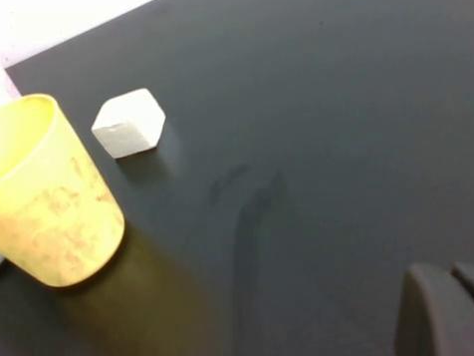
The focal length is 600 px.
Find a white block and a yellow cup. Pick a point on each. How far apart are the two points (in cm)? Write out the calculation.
White block: at (128, 123), depth: about 31.8 cm
Yellow cup: at (18, 179), depth: about 23.1 cm
Offset across the image: about 4.0 cm
Depth offset = 31.8 - 23.1 = 8.7 cm
Total distance = sqrt(offset across the image^2 + depth offset^2) = sqrt(4.0^2 + 8.7^2) = 9.6 cm
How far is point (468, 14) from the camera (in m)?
0.290
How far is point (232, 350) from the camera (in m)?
0.218
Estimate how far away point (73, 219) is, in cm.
25.8
